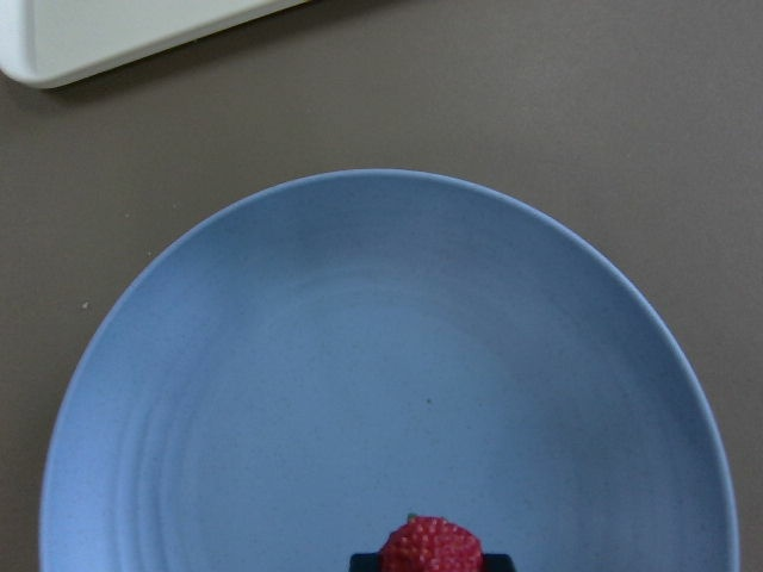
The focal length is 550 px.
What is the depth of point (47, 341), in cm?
24.5
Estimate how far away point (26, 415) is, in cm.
23.8
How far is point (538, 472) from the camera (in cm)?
18.8
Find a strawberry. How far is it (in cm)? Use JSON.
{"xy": [432, 547], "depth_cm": 11.5}
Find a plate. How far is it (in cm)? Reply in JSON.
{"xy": [359, 346], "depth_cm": 21.1}
